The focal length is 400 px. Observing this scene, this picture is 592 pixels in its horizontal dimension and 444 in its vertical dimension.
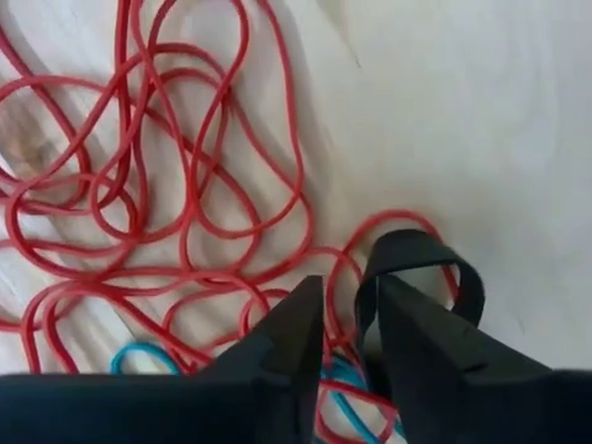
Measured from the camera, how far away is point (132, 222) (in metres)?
0.124

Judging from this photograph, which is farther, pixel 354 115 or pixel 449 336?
pixel 354 115

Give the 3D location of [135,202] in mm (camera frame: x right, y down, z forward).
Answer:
(-48, -6, 123)

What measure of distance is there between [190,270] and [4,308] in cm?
6.5

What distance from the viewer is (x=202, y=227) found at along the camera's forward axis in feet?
0.407

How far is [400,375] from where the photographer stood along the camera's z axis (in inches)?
3.24

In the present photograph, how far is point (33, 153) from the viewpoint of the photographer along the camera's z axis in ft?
0.403

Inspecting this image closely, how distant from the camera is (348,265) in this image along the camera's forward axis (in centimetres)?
12.4

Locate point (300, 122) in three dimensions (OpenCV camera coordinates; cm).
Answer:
(0.1, -2.9, 11.6)

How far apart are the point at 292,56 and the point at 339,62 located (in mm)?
13

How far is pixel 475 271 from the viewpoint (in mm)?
119

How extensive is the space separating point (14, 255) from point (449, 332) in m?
0.132

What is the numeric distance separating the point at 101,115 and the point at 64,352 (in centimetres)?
7.9

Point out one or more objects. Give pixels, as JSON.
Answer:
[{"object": "black rubber band", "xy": [423, 262]}, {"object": "teal band", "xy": [143, 361]}]

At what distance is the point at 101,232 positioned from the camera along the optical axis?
0.126 meters

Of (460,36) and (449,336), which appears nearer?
(449,336)

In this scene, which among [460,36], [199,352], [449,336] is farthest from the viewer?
[199,352]

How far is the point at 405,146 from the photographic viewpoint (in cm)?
11.6
